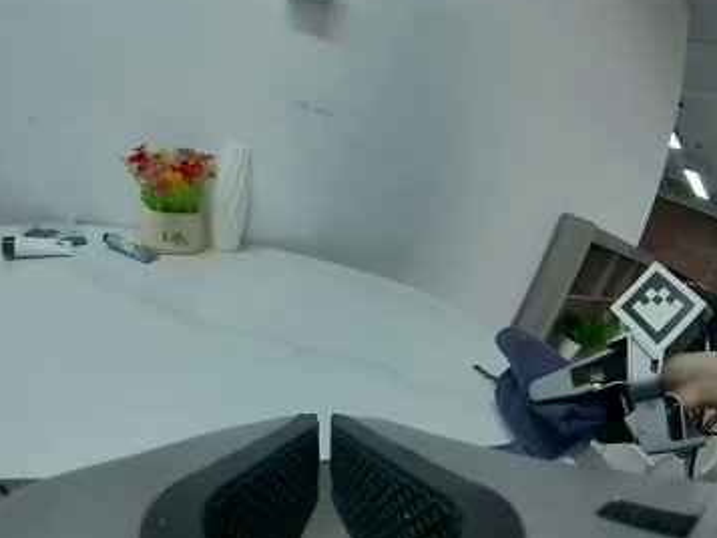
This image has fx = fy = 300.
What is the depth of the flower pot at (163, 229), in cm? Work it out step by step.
True span ≈ 11.6 cm
Opposite edges: (141, 228), (203, 235)
Span in pixels = √((203 − 141)² + (235 − 228)²) = 62 px
Distance from the camera = focal length × true span / span in pixels = 300 × 11.6 / 62 = 56.1 cm
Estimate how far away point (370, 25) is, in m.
0.547
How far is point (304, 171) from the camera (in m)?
0.652
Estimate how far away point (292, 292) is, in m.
0.519
